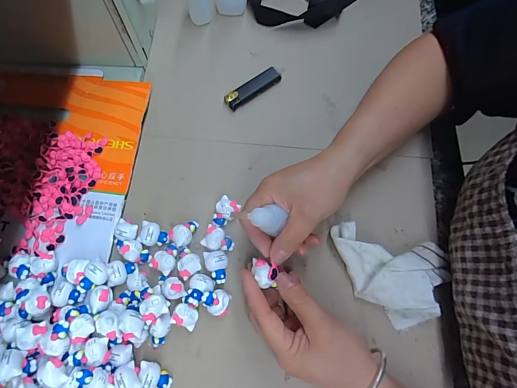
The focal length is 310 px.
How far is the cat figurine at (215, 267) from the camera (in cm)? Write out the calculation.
Edges: (217, 250), (217, 284)
Actual span ≈ 3.6 cm
Span in the image = 284 - 250 = 34 px
Distance = focal length * actual span / span in the image = 310 * 3.6 / 34 = 32.8 cm
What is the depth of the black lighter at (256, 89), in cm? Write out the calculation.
Edges: (226, 104), (278, 71)
Actual span ≈ 8.2 cm
Span in the image = sqrt((278 - 226)^2 + (104 - 71)^2) = 62 px
Distance = focal length * actual span / span in the image = 310 * 8.2 / 62 = 41.0 cm
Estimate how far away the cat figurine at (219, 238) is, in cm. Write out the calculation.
Edges: (200, 243), (234, 243)
Actual span ≈ 3.7 cm
Span in the image = 234 - 200 = 34 px
Distance = focal length * actual span / span in the image = 310 * 3.7 / 34 = 33.7 cm
